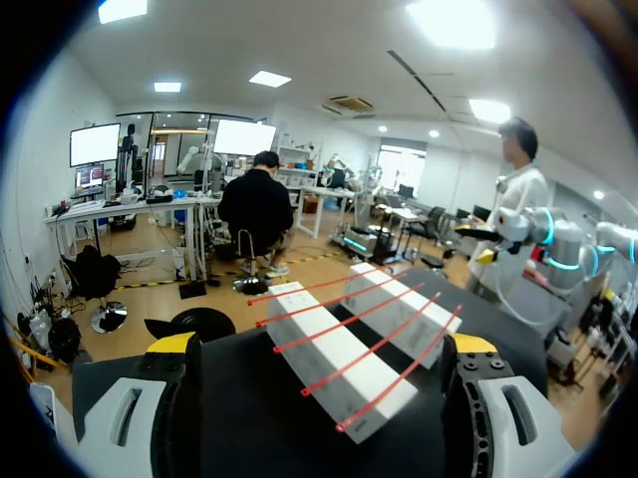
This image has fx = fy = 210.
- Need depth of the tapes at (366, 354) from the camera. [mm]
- 245 millimeters.
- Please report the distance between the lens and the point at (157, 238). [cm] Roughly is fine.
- 227 centimeters.
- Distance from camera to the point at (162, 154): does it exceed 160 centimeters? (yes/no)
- Yes.
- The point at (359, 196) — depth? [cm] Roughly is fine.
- 301 centimeters.
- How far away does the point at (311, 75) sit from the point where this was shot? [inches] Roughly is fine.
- 98 inches.
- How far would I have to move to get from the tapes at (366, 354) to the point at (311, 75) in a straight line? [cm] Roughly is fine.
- 358 centimeters.
